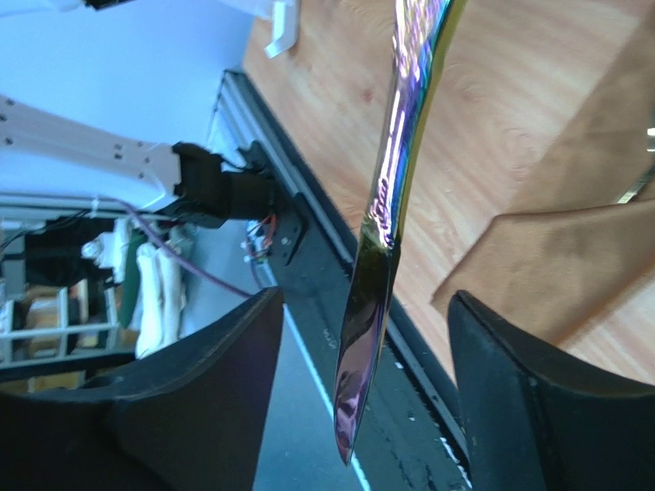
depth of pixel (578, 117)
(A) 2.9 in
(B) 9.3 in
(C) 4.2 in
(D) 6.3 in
(B)
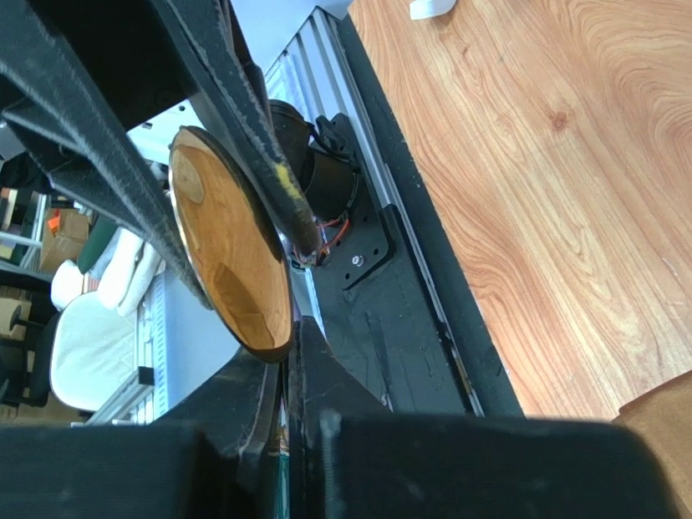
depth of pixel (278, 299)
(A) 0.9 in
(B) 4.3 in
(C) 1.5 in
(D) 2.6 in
(B)
